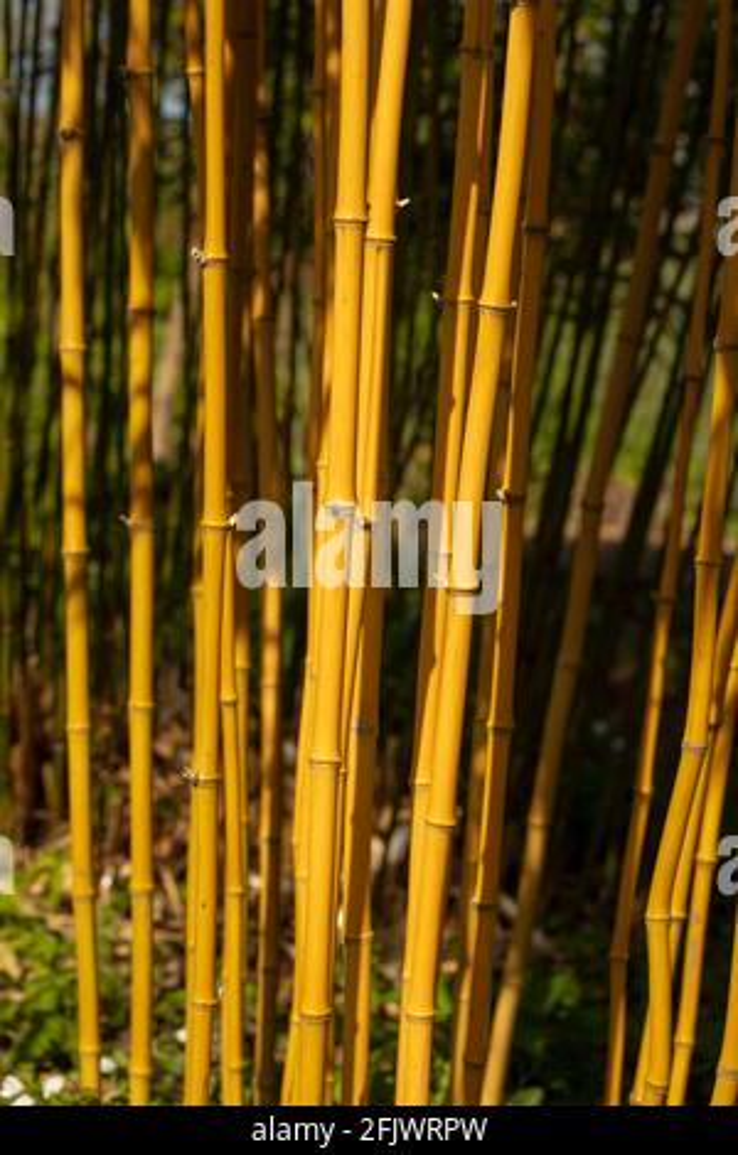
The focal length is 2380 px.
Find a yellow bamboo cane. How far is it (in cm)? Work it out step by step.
Pixel: (232, 861)
Edges: (232, 546), (232, 1102)
Apparent size = 1102 - 546 = 556 px
Actual size: about 48.0 cm
Distance = focal length * actual size / apparent size = 2380 * 48.0 / 556 = 205.5 cm
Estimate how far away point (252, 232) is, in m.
1.988
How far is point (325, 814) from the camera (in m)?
1.719
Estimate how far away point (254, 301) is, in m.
2.001
